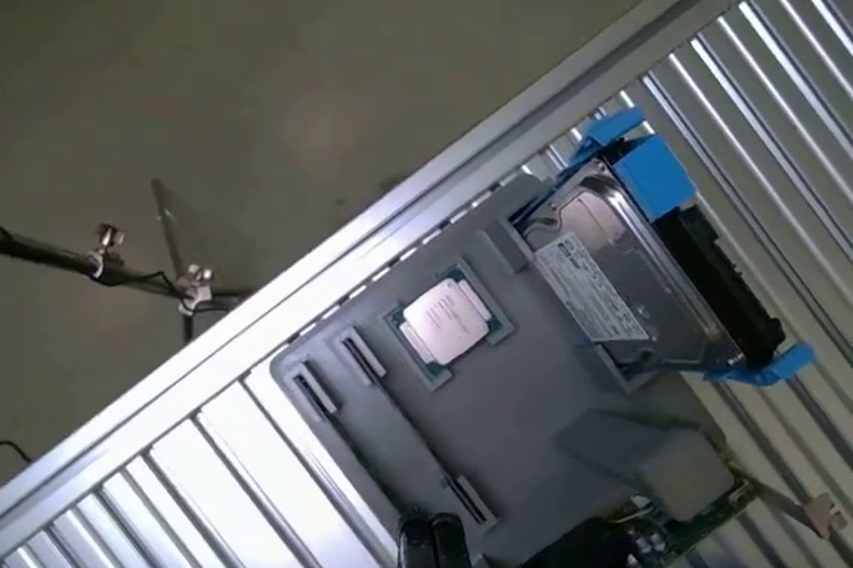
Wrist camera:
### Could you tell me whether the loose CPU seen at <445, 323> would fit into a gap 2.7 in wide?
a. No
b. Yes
b

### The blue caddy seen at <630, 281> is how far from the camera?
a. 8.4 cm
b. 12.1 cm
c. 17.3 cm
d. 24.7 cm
d

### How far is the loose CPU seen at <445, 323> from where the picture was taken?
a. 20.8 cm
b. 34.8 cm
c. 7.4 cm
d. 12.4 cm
b

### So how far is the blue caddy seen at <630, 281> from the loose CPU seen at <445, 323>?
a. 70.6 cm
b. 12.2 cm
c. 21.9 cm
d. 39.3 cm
b

